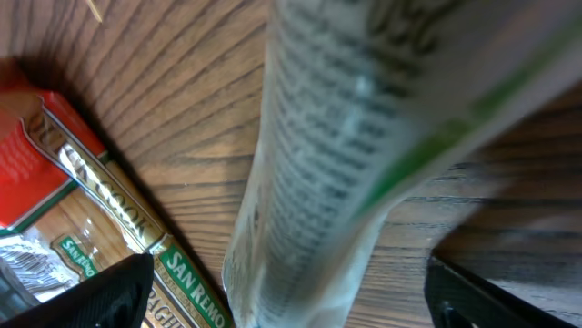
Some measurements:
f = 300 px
Q1. Camera view: the label at (186, 278) left or right of the gripper?
A1. left

Q2. Is the label at (186, 278) higher or lower than the gripper's aim point in the wrist camera, and by what distance?
A2. down by 61 mm

Q3. From the tips of the fingers, how far forward along the approach axis is the label at (186, 278)?
A3. roughly 55 mm

